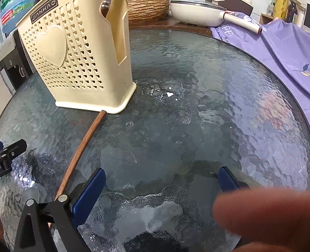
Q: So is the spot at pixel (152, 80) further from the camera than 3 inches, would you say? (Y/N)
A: Y.
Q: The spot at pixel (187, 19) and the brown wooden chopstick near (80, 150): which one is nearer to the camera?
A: The brown wooden chopstick near (80, 150).
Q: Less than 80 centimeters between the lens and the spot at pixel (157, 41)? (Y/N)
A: Y.
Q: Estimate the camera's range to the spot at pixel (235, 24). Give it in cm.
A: 39.3 centimeters.
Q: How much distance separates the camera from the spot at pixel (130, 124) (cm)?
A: 15.2 centimeters.
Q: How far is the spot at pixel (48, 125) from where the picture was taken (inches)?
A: 6.3 inches.
